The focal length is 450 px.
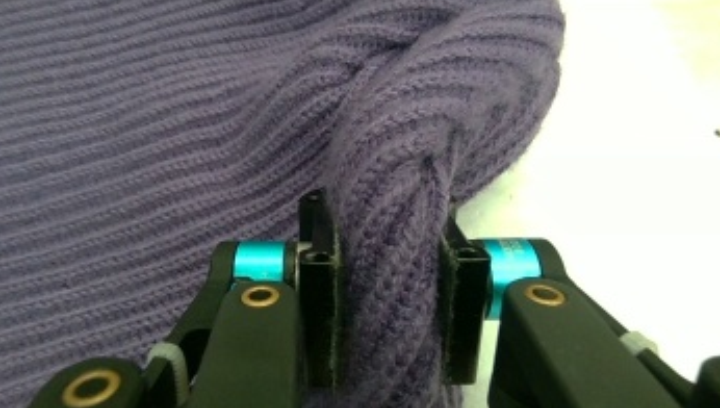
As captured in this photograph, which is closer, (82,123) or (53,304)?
(53,304)

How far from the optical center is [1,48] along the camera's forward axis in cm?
15.8

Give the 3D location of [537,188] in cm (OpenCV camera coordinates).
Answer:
(5.3, -0.5, 14.0)

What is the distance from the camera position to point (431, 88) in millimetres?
93

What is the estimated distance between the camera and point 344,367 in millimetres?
86

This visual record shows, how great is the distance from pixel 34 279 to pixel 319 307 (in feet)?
0.318

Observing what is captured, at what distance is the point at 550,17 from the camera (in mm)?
103

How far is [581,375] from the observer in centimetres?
5.8

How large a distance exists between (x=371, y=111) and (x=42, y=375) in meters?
0.093

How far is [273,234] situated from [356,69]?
45 millimetres

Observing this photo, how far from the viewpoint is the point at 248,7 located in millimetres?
157

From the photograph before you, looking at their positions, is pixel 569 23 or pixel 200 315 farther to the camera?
pixel 569 23

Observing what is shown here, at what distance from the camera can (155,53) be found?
15.4 centimetres

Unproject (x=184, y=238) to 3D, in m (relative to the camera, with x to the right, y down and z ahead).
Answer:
(-0.045, 0.009, 0.112)

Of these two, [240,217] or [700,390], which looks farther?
[240,217]

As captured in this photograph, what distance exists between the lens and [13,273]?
0.406 feet

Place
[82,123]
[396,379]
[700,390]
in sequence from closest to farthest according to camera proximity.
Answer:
[700,390]
[396,379]
[82,123]

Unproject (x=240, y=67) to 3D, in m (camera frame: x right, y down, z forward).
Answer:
(-0.040, -0.045, 0.147)

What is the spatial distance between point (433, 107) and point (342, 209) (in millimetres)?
27

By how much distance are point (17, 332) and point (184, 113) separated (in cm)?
7.7

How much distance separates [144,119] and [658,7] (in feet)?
0.659

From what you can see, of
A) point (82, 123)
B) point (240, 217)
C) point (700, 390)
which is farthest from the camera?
point (82, 123)

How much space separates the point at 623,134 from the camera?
14.7 cm
